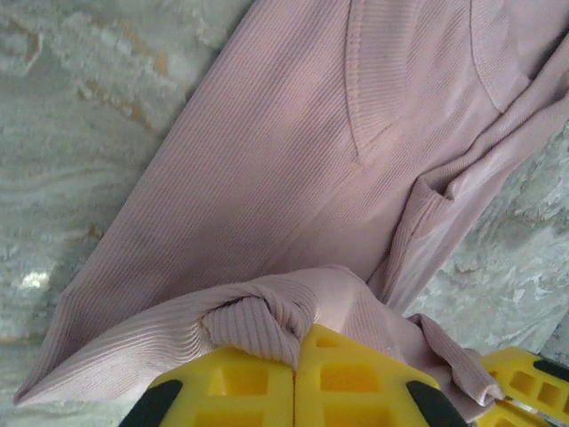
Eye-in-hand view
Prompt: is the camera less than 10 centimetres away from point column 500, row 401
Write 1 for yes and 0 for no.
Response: 0

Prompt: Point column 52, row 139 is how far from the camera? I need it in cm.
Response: 11.3 centimetres.

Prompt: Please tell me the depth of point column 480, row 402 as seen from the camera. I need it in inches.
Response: 7.3 inches.

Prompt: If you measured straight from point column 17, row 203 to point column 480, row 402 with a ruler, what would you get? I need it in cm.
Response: 23.1 centimetres.

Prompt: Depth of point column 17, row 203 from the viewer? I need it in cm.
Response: 11.7 centimetres.

